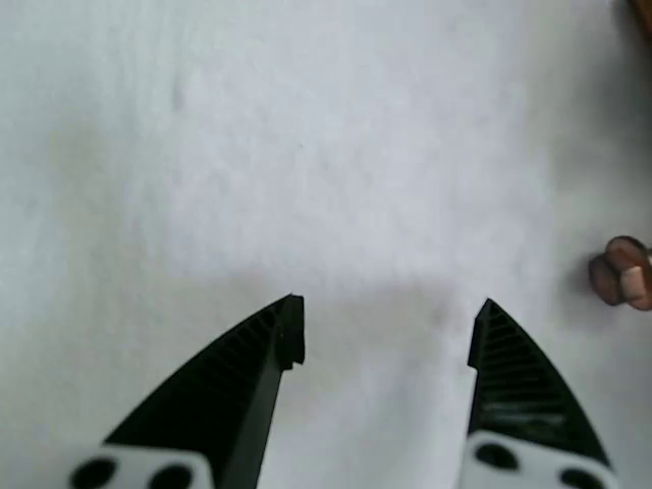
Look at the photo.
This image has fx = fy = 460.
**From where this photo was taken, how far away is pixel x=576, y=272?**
Approximately 13.3 cm.

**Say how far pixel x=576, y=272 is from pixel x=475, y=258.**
Approximately 2.8 cm.

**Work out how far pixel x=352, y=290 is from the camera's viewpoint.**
Approximately 14.1 cm.

